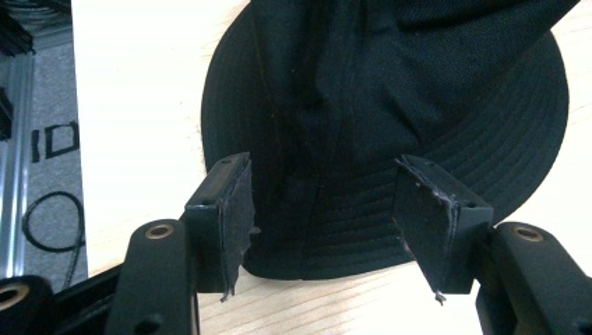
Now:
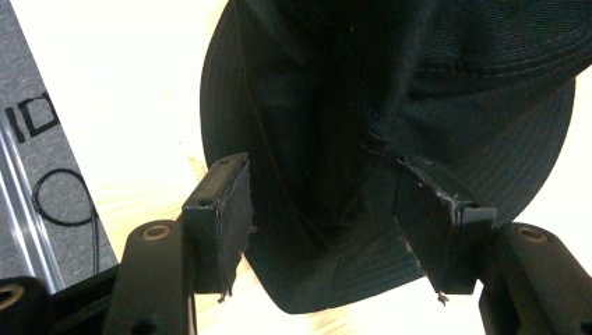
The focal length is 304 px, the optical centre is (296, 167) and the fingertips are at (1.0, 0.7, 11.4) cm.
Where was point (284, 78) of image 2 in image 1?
out of view
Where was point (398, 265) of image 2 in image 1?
[385, 251]
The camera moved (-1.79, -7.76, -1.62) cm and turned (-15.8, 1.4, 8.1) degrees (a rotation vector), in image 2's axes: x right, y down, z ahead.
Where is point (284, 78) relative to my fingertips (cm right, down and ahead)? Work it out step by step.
In image 1: out of view, so can't triangulate
Estimated depth ≈ 12.9 cm
Right of the camera = (x − centre x) × depth ÷ focal length = (284 − 296) × 12.9 ÷ 304 = -0.5 cm
Down from the camera = (y − centre y) × depth ÷ focal length = (78 − 167) × 12.9 ÷ 304 = -3.8 cm
Offset = (right, down, depth) − fingertips = (-0.5, -3.8, 12.9) − (1.0, 0.7, 11.4) = (-1.5, -4.5, 1.5) cm
Is that point where the fingertips would close? no
